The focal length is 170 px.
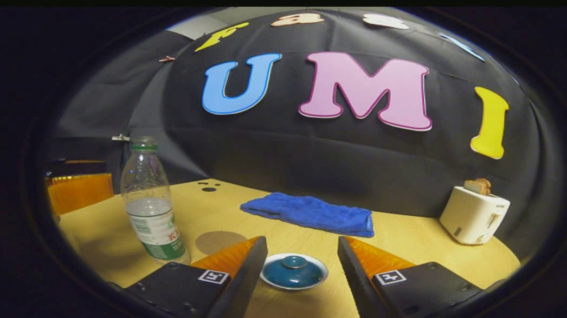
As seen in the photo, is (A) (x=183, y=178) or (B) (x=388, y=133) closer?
(B) (x=388, y=133)

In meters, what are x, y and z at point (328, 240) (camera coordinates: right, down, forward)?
(0.084, 0.177, 0.270)

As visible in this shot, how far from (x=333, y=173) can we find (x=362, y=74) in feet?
1.161

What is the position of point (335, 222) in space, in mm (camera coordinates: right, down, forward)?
(118, 162, 334)

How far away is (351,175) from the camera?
17.18 inches

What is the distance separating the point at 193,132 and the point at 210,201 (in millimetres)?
376

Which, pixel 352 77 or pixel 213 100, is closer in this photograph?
pixel 352 77

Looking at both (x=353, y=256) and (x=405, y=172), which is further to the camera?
(x=405, y=172)

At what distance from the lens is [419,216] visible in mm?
360

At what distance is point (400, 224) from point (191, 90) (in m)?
0.942

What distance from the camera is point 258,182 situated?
0.572m

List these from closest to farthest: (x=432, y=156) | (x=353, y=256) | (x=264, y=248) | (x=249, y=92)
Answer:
(x=353, y=256) < (x=264, y=248) < (x=432, y=156) < (x=249, y=92)

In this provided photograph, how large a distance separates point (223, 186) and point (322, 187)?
354 millimetres

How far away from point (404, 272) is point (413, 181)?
17.22 inches

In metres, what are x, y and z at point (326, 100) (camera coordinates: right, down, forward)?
(0.112, -0.189, 0.418)

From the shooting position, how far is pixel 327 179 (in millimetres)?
468

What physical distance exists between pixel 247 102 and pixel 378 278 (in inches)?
22.51

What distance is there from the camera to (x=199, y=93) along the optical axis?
21.96 inches

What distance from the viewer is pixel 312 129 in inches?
17.82

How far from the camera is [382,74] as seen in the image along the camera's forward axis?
335 mm

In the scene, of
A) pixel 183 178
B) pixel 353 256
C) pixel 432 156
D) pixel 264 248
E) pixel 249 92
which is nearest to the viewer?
pixel 353 256

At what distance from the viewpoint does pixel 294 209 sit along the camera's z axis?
393 mm

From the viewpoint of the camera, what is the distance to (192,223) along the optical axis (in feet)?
0.930
